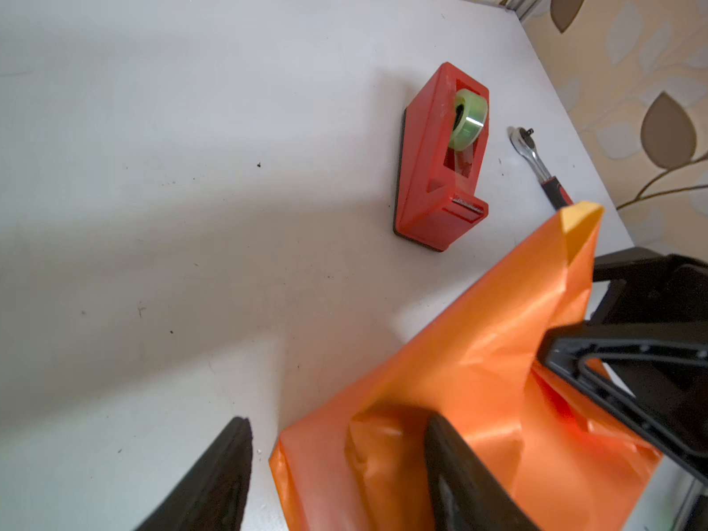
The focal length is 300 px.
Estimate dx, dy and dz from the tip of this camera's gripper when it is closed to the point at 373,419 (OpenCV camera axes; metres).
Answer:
(0.011, -0.005, 0.001)

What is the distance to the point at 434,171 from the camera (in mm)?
259

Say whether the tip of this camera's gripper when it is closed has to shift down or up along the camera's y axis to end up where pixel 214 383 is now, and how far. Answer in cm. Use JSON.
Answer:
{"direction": "down", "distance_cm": 2.1}

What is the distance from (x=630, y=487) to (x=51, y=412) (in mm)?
275

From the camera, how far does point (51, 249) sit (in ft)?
0.55

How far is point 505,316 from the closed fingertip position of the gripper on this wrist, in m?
0.06

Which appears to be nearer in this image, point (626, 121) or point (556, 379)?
point (556, 379)

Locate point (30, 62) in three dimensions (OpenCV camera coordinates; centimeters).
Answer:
(-22.0, -12.9, 19.0)

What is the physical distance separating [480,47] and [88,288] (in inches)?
22.34

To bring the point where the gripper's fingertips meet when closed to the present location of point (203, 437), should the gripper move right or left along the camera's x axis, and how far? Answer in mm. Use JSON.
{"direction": "left", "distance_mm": 87}

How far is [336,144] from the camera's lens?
0.29 metres

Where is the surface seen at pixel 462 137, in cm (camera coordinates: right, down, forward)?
(9.5, -10.5, 26.5)

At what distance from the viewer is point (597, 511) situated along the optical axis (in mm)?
115

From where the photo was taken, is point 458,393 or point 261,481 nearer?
point 458,393

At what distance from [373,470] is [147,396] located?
0.15 m

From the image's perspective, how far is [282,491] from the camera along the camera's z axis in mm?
182

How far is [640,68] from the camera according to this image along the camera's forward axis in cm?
50.0

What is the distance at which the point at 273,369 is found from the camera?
20.6 cm

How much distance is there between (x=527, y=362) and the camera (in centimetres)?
9.9

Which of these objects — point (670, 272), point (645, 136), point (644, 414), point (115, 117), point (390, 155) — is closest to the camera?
point (644, 414)

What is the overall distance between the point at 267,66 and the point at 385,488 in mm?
318

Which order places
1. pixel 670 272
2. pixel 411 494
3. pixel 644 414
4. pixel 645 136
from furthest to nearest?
pixel 645 136, pixel 670 272, pixel 644 414, pixel 411 494

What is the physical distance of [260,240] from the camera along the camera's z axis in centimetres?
22.7

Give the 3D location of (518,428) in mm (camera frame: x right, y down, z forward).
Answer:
(55, 52, 103)

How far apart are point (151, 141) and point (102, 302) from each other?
4.48 inches

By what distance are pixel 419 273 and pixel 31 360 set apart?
27.7 centimetres

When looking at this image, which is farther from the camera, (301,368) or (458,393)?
(301,368)
